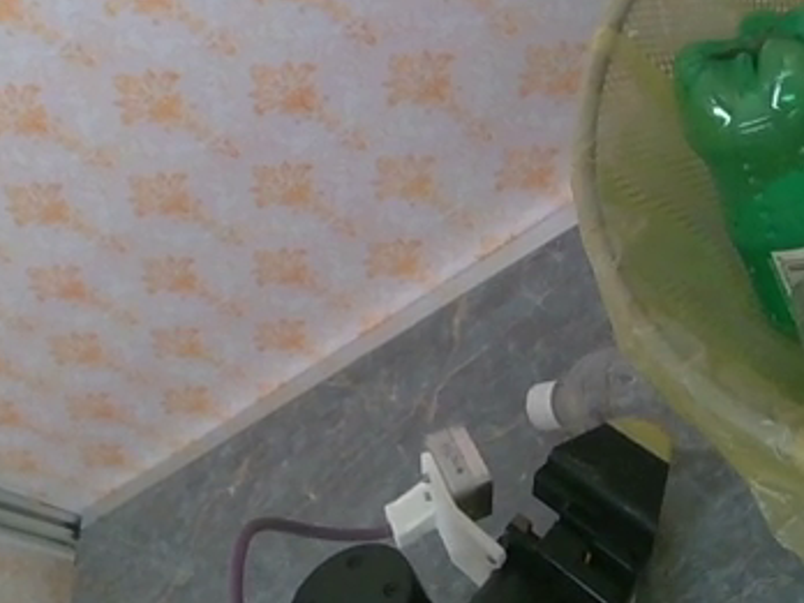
Q: A card covers exactly one half of the image, right or left. Which half must it be if the green bottle at [791, 149] is hidden?
A: Right.
Q: To bring the green bottle at [791, 149] within the gripper's grasp, should the gripper travel toward the camera image's left side?
A: No.
